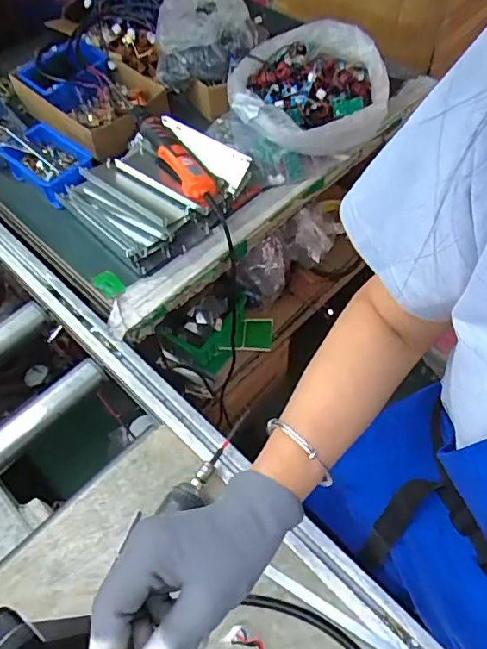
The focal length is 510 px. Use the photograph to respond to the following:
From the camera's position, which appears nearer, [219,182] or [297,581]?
[297,581]

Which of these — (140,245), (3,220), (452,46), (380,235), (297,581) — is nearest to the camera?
(380,235)

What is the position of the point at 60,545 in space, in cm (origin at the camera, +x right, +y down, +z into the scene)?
(-21.4, 25.9, 59.3)

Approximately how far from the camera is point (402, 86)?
0.969 metres

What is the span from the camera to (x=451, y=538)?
0.411m

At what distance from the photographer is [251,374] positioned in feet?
3.908

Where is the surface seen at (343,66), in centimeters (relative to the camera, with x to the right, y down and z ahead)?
(18.4, -47.4, 94.8)

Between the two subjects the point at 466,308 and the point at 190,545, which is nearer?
the point at 466,308

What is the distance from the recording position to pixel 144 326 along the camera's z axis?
2.419ft

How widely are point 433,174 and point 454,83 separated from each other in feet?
0.143

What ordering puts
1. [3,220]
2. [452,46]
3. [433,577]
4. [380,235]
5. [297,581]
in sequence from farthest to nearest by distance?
[452,46]
[3,220]
[297,581]
[433,577]
[380,235]

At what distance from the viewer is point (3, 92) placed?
105.1 centimetres

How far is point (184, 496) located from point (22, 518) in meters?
0.425

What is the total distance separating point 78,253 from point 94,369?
0.208 meters

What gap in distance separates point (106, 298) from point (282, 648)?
490mm

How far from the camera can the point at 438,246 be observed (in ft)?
0.942

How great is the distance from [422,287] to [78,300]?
22.77 inches

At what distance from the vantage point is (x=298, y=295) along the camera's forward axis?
121.7cm

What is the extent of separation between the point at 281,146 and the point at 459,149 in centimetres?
61.4

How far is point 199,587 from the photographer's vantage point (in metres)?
0.293

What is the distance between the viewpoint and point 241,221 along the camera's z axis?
2.719ft

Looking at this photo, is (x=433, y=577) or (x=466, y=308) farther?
(x=433, y=577)

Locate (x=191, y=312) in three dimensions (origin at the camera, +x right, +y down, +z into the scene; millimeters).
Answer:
(-109, -25, 1071)
